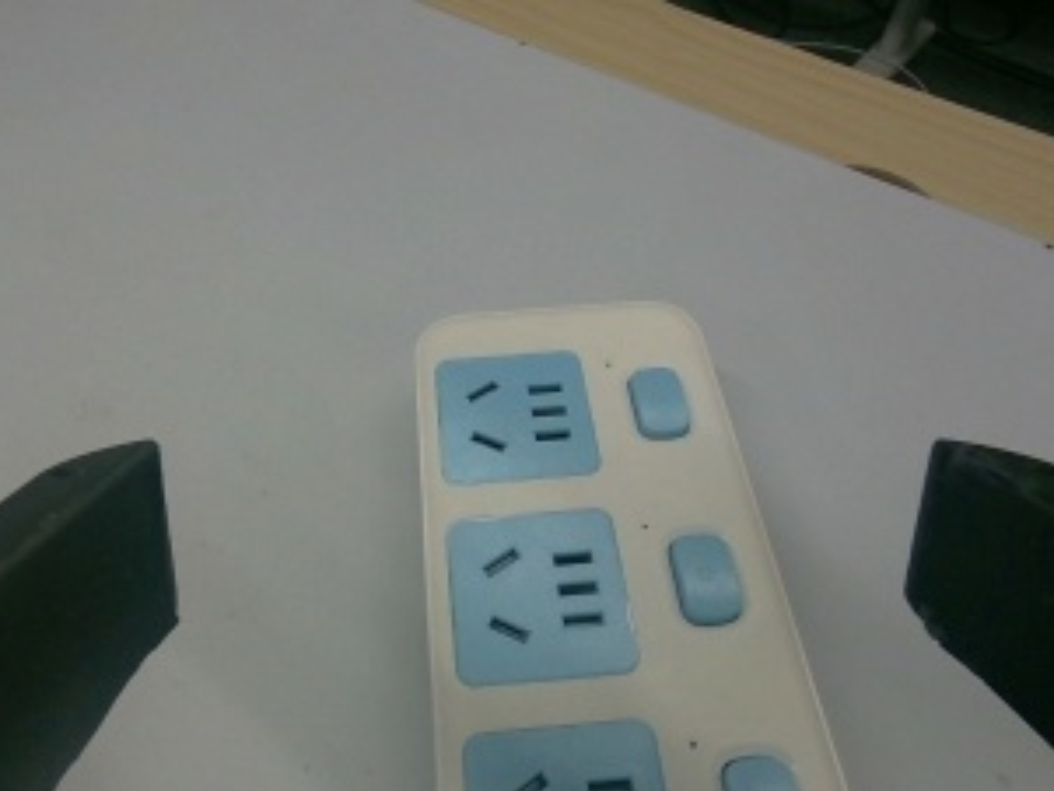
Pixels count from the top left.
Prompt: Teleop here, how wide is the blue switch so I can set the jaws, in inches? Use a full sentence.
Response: To fit around the blue switch, the fingers should spread 0.5 inches.

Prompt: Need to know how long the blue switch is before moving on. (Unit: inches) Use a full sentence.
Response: Physically, the blue switch is about 0.7 inches in length.

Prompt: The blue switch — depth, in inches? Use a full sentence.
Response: The photo places the blue switch at a depth of 5.9 inches.

